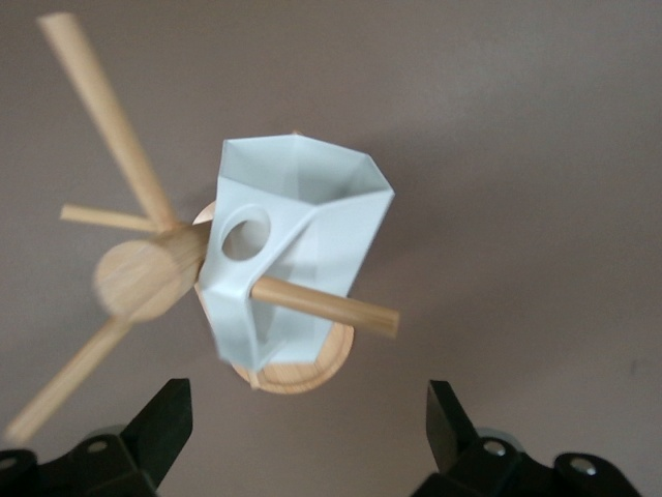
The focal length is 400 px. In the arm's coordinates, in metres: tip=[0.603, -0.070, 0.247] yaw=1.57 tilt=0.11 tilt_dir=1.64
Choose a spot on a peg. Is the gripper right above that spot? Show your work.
Peg: at (337, 310)
Where the gripper would land: (304, 363)
Offset right in the picture ≈ 0.011 m
Offset up in the picture ≈ 0.044 m
Picture right, in the arm's axes = (cos(yaw), sin(yaw)) = (cos(1.57), sin(1.57)) = (0.001, 1.000)
Picture up, in the arm's axes = (-sin(yaw), cos(yaw)) = (-1.000, 0.001)
Move = offset right × picture right + offset up × picture up = 0.011 × (0.001, 1.000) + 0.044 × (-1.000, 0.001) = (-0.044, 0.011) m
New position = tip + move = (0.603, -0.070) + (-0.044, 0.011) = (0.559, -0.059) m
Length of the move = √((-0.044)² + 0.011²) = 0.045 m
Lined up (within 0.02 m)? 0.045 ≥ 0.02, so no
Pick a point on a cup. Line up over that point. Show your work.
Cup: at (299, 232)
Where the gripper would land: (304, 363)
Offset right in the picture ≈ -0.002 m
Offset up in the picture ≈ 0.071 m
Picture right, in the arm's axes = (cos(yaw), sin(yaw)) = (cos(1.57), sin(1.57)) = (0.001, 1.000)
Picture up, in the arm's axes = (-sin(yaw), cos(yaw)) = (-1.000, 0.001)
Move = offset right × picture right + offset up × picture up = -0.002 × (0.001, 1.000) + 0.071 × (-1.000, 0.001) = (-0.071, -0.002) m
New position = tip + move = (0.603, -0.070) + (-0.071, -0.002) = (0.532, -0.072) m
Length of the move = √((-0.071)² + (-0.002)²) = 0.071 m
Lined up to begin with (within 0.02 m)? 0.071 ≥ 0.02, so no
